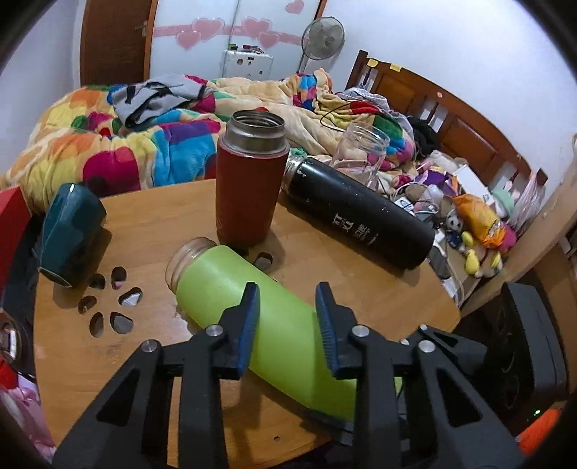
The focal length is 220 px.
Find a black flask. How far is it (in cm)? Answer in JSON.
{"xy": [357, 219], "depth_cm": 24.9}
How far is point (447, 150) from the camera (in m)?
0.947
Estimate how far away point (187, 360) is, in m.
0.061
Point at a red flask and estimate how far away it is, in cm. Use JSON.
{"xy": [249, 180], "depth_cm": 16.9}
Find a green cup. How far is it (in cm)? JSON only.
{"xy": [285, 324], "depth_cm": 12.3}
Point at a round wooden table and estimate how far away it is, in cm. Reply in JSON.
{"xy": [378, 288], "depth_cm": 23.6}
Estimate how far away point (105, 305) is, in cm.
14.6
